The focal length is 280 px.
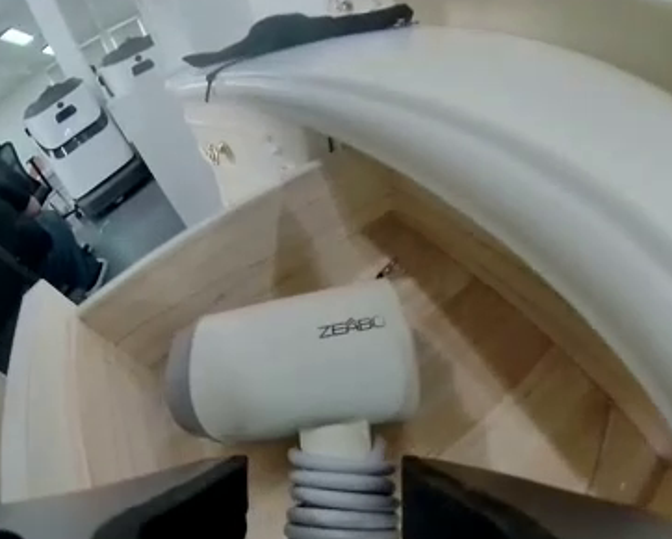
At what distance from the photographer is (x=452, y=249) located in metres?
0.210

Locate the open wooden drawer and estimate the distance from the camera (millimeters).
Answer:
[546,394], 136 millimeters

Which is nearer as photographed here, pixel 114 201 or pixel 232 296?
pixel 232 296

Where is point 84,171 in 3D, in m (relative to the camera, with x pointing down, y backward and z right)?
(-0.822, -1.671, -1.850)

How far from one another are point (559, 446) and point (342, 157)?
0.231 meters

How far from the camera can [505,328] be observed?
0.169m

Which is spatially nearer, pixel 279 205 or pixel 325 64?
pixel 325 64

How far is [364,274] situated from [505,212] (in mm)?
143

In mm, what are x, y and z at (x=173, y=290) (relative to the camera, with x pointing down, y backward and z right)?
(11, -171, -108)

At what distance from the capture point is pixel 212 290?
7.38 inches

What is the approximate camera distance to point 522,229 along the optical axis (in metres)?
0.074

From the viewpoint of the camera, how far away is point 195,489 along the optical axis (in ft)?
0.171

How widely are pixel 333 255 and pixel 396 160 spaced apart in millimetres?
124

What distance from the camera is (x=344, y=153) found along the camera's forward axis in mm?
200

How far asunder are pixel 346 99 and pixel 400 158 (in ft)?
0.135

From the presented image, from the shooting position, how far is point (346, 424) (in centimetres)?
9.6

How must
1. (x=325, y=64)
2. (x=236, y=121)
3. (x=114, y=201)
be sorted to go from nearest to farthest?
(x=325, y=64) → (x=236, y=121) → (x=114, y=201)

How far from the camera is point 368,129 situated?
0.378 ft
